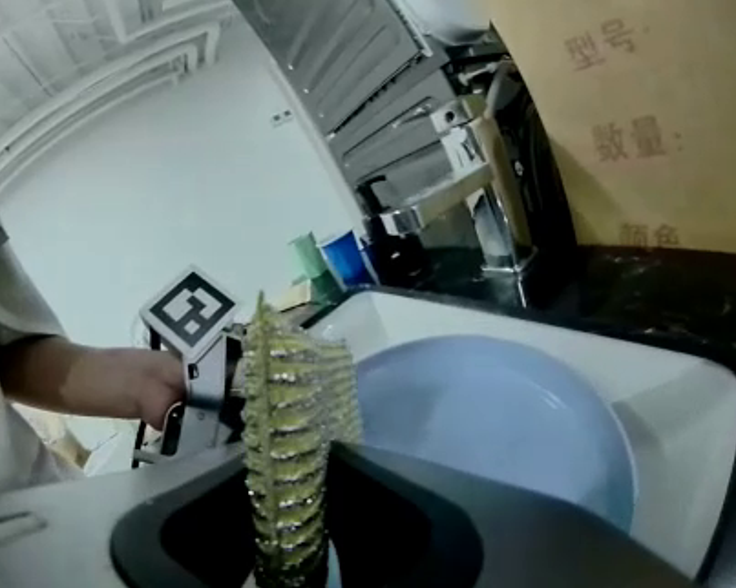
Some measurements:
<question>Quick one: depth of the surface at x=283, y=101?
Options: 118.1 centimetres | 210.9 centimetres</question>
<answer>210.9 centimetres</answer>
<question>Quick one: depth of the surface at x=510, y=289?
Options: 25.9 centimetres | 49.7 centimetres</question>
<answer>25.9 centimetres</answer>
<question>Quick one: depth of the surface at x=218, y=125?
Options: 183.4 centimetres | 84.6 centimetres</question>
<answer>183.4 centimetres</answer>
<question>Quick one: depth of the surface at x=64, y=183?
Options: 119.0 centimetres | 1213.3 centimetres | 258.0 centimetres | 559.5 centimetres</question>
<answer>119.0 centimetres</answer>
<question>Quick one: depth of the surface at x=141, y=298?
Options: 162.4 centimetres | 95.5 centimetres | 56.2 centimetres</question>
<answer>162.4 centimetres</answer>
